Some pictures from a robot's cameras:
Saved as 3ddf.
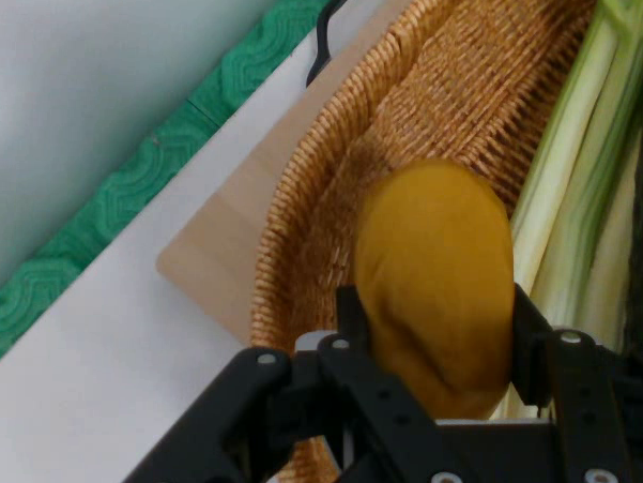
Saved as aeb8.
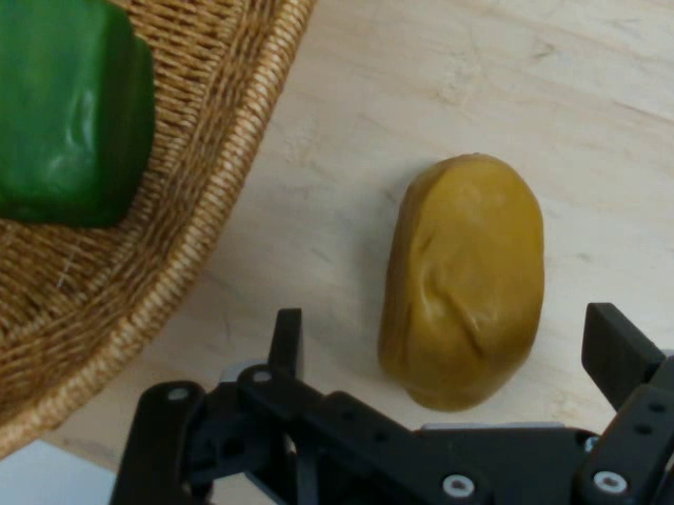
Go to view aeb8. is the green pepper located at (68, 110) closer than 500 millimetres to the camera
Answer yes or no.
yes
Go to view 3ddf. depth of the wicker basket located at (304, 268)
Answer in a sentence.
The scene depth at the wicker basket located at (304, 268) is 260 millimetres.
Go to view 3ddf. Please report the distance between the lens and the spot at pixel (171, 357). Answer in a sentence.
Looking through the camera, the spot at pixel (171, 357) is about 295 millimetres away.
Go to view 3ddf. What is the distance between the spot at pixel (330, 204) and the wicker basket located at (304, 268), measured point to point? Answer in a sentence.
A string stretched from the spot at pixel (330, 204) to the wicker basket located at (304, 268) would measure 28 millimetres.
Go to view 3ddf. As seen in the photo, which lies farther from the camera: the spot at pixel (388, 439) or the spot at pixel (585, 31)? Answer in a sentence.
When the spot at pixel (388, 439) and the spot at pixel (585, 31) are compared by camera distance, the farther is the spot at pixel (585, 31).
